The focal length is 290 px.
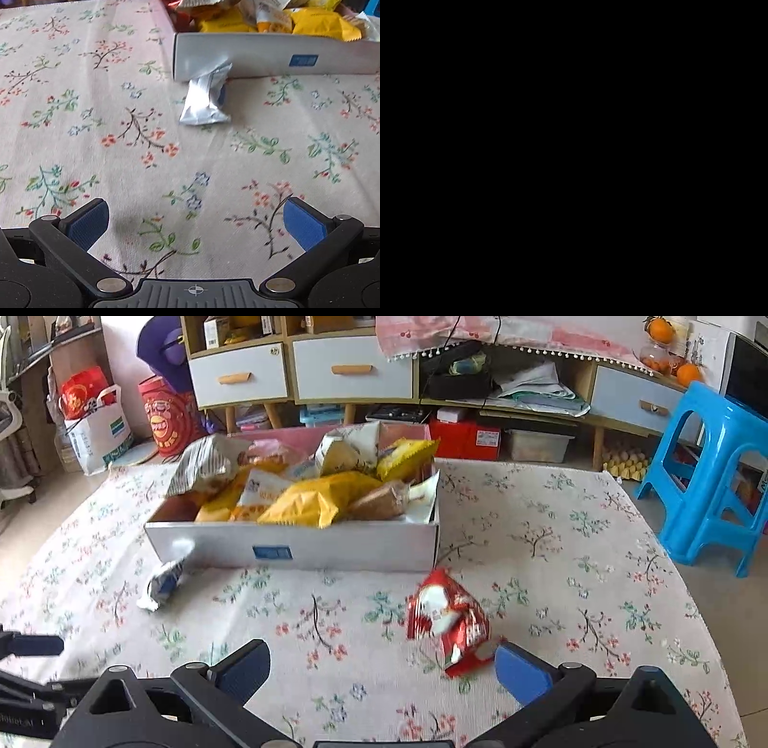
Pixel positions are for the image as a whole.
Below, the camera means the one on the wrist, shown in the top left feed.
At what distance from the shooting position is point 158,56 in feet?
0.89

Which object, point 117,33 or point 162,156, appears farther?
point 117,33

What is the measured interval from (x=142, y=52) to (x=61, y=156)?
14.1 centimetres

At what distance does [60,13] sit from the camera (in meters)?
0.32

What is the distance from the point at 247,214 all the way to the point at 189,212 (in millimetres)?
35

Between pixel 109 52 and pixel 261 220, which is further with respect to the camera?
pixel 109 52

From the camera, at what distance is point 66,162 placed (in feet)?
0.60

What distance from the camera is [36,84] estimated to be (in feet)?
0.76

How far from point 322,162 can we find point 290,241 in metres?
0.07

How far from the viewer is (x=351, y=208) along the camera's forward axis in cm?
17.3

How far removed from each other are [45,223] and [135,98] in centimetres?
15.5

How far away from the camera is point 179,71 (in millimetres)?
231

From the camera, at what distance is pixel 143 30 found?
30.2 cm

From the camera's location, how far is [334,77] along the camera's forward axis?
27.0 centimetres

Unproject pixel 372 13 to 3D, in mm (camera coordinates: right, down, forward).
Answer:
(799, -601, 962)

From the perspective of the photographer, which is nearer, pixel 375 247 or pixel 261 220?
pixel 375 247

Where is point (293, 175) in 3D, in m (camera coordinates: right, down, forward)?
(0.072, 0.016, 0.191)
